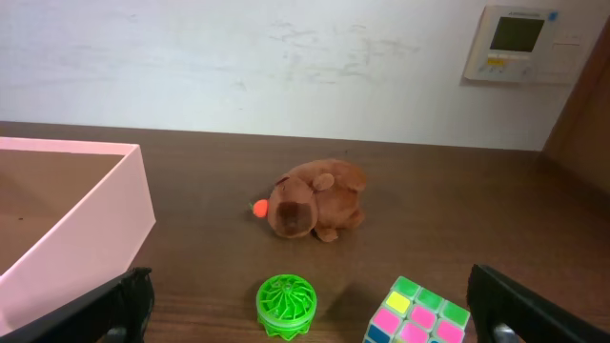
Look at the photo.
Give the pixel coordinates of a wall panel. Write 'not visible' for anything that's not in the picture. x=519, y=43
